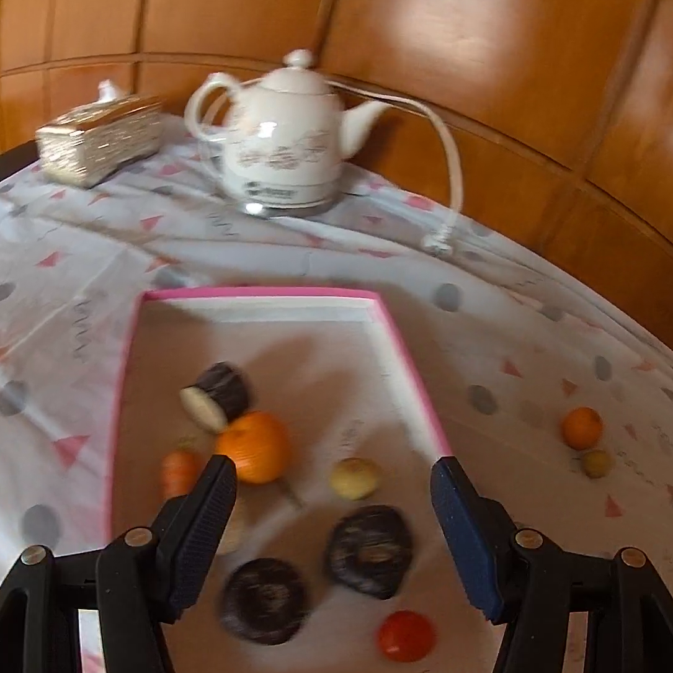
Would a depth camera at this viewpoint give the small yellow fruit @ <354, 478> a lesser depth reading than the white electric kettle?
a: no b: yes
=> b
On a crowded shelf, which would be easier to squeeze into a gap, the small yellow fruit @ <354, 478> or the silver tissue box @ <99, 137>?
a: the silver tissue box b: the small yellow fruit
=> b
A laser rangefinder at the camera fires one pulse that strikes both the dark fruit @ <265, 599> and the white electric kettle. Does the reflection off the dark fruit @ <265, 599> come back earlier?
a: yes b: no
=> a
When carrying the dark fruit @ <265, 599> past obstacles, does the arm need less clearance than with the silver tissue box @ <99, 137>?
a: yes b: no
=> a
